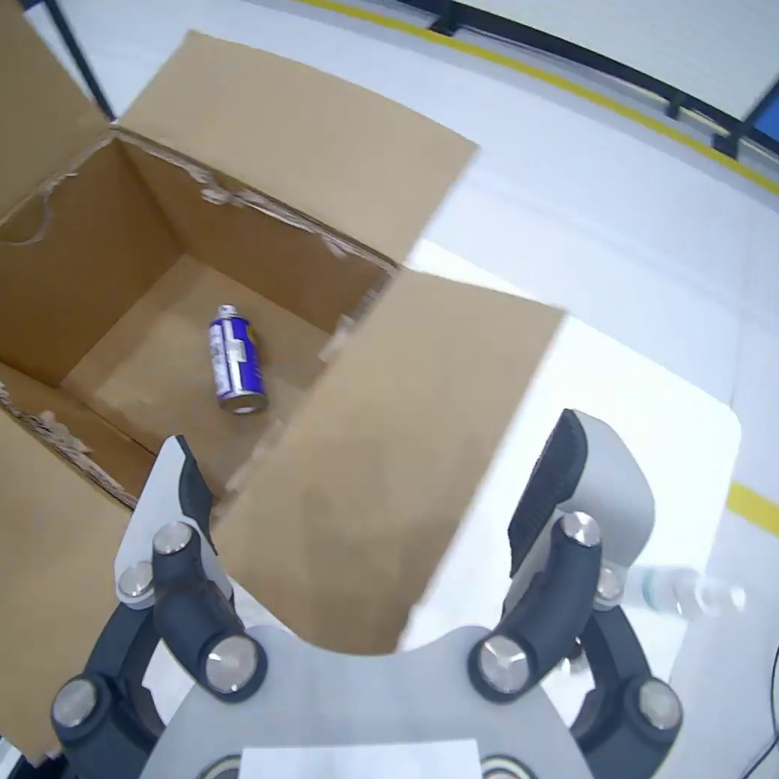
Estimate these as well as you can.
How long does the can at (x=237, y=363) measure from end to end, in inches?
4.7 in
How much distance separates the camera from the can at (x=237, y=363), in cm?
36.2 cm
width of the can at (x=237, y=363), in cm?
4.4 cm
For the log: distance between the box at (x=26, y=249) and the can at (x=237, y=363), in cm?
20.2 cm
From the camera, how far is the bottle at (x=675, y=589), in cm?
27.1 cm
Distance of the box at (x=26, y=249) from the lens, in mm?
299 mm
